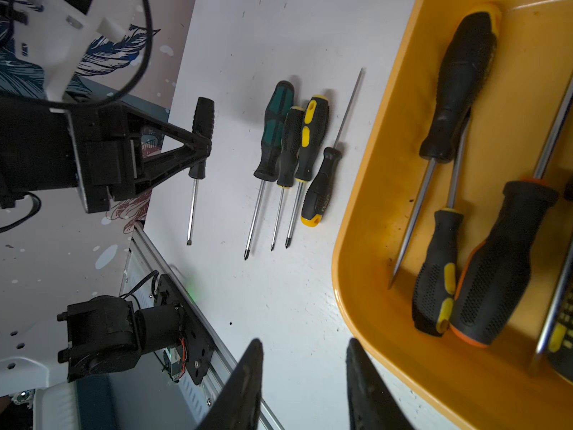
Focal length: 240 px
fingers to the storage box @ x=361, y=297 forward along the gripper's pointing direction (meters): 0.070
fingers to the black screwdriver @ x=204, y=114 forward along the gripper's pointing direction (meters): 0.168
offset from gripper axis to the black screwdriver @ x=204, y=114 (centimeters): left: 8.8 and up: 6.5
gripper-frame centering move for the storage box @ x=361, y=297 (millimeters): right: 44 and down: 43
